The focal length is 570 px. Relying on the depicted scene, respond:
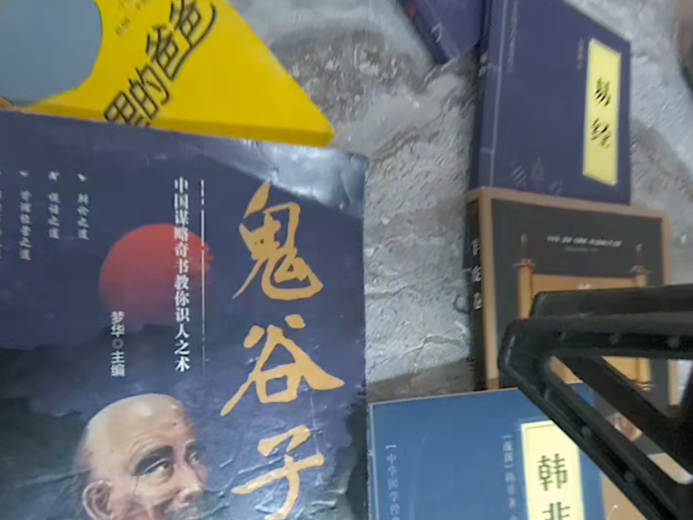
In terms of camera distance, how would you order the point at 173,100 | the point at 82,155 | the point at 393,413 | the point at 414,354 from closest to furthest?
1. the point at 82,155
2. the point at 173,100
3. the point at 393,413
4. the point at 414,354

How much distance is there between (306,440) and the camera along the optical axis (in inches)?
9.78

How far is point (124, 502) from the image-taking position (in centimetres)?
22.1

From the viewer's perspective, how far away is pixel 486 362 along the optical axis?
0.292 m

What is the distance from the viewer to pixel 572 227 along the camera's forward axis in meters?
0.318

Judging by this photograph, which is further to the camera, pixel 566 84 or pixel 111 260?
pixel 566 84

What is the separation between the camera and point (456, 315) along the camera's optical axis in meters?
0.309

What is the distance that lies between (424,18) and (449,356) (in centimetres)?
17.4

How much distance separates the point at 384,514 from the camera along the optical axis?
0.863ft

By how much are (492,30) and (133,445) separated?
0.270m

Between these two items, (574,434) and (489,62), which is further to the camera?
(489,62)

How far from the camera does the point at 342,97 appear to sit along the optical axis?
0.305m

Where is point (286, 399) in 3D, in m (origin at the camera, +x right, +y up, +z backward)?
(-0.023, -0.055, -0.247)

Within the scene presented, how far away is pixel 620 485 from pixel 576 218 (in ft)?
0.666

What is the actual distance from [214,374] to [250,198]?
2.62 inches

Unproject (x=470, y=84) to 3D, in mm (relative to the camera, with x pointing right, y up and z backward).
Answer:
(76, 99, -340)

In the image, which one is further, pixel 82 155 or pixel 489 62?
pixel 489 62

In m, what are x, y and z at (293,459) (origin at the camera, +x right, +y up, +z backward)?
(-0.020, -0.078, -0.246)

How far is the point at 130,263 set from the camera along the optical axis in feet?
0.741

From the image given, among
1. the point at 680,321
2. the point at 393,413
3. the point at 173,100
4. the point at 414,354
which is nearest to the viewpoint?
the point at 680,321

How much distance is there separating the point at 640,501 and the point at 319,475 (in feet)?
0.465

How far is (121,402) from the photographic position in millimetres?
222
